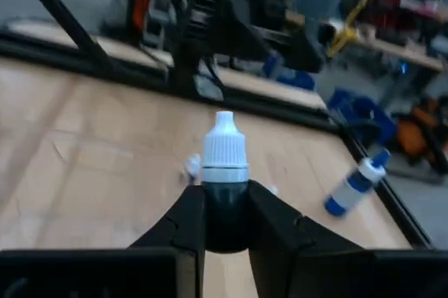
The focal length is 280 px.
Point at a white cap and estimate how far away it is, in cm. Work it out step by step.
Pixel: (224, 152)
Opposite edges: (203, 146), (245, 146)
Size in the image = 245 - 203 = 42 px
Physical size ≈ 1.6 cm
Depth = focal length * physical size / size in the image = 280 * 1.6 / 42 = 10.7 cm
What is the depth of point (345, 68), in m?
4.35
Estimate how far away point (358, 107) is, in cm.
282.7
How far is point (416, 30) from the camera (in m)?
3.94
